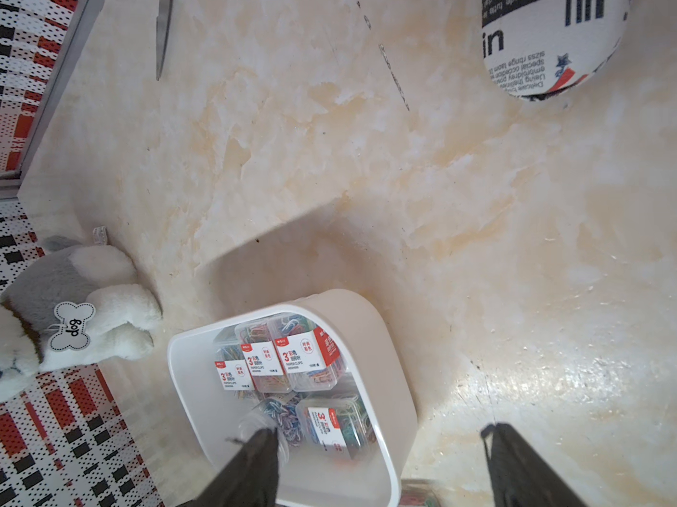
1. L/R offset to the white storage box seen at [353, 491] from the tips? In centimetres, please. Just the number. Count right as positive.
-2.3
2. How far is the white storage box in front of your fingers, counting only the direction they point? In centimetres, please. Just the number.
9.7
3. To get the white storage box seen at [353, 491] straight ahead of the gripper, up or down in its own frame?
down
